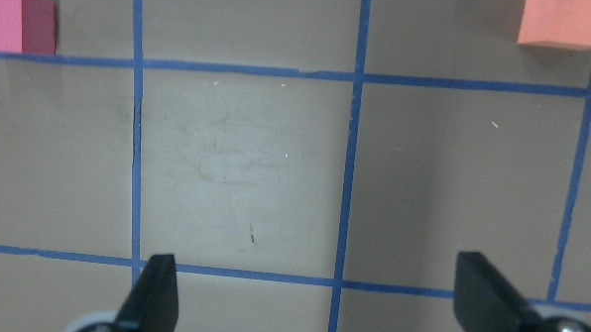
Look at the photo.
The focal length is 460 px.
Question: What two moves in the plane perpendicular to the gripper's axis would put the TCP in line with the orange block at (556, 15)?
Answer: right 22.8 centimetres, up 10.4 centimetres

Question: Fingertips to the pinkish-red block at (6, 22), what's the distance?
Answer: 43.6 centimetres

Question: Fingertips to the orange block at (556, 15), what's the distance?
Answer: 38.1 centimetres

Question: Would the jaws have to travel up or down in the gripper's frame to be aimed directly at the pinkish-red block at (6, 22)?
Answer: up

